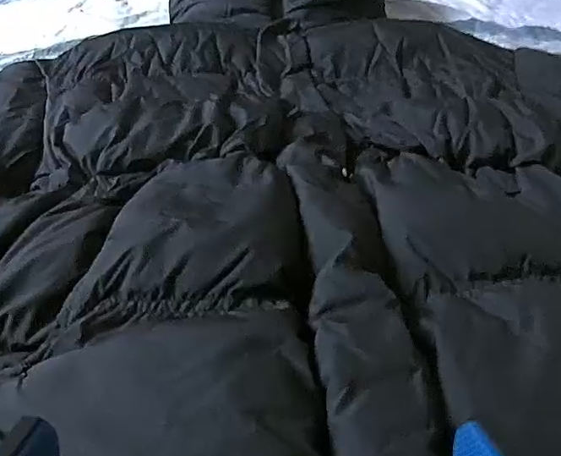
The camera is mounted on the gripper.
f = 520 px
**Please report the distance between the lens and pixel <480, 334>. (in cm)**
About 21.4 cm.

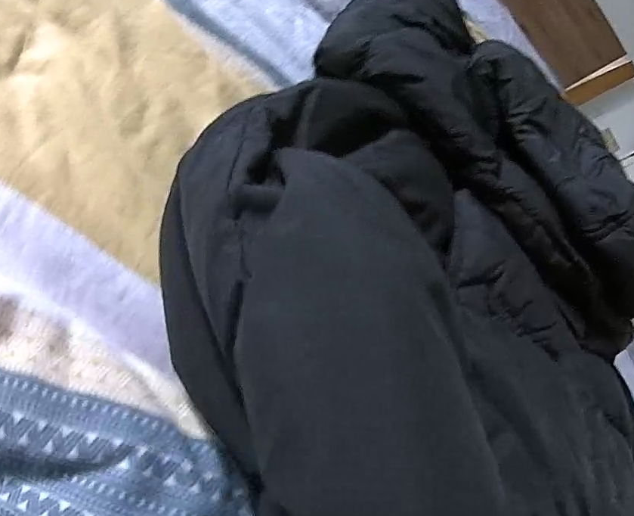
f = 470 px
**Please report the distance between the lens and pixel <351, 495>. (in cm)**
About 8.1 cm.

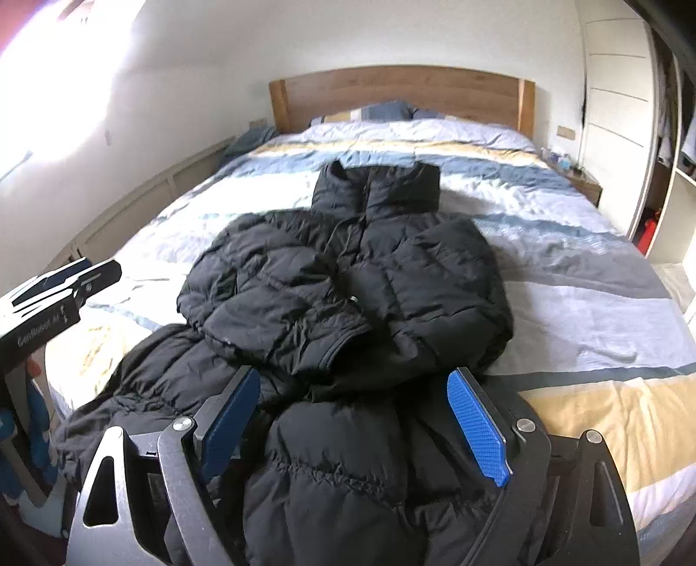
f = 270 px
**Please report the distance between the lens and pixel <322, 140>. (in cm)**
About 134.2 cm.

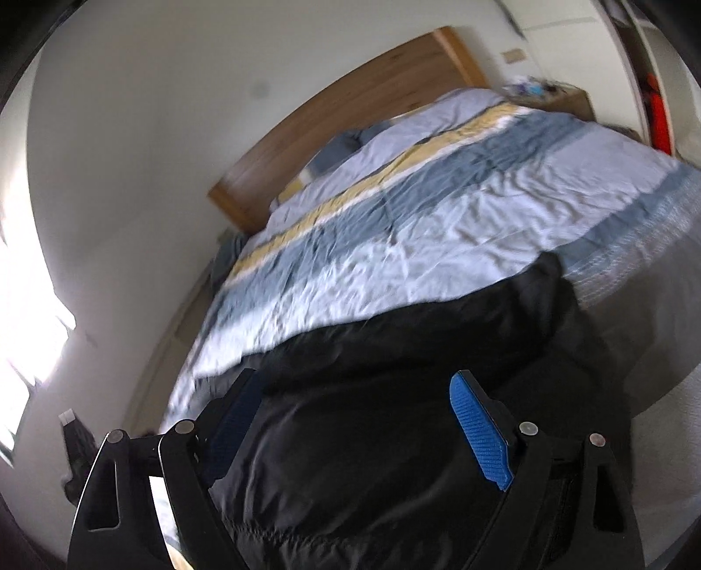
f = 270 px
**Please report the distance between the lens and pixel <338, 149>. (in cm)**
About 129.3 cm.

